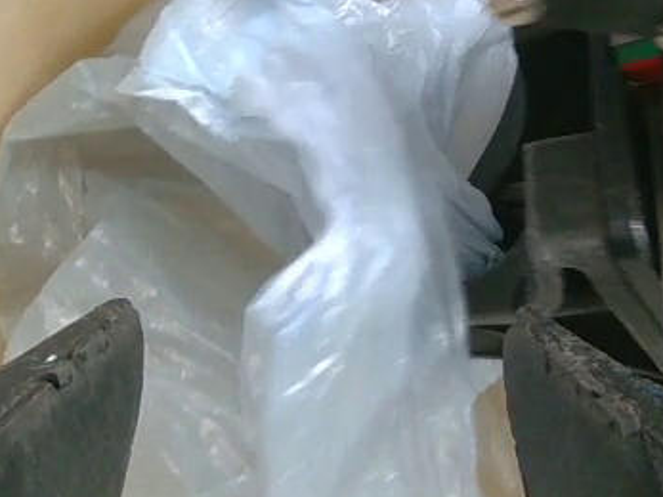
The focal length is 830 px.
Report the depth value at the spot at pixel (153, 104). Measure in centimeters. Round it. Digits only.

18

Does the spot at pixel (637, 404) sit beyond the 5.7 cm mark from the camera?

yes

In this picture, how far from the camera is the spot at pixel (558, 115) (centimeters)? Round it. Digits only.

15

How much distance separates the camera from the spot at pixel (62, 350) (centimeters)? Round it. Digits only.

11

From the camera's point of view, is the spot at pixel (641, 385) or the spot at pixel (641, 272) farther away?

spot at pixel (641, 272)

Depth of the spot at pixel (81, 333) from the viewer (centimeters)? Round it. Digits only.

12

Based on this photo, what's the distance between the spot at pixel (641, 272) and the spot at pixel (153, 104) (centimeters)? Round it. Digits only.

11

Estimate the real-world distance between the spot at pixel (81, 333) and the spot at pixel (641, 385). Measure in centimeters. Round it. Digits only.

8

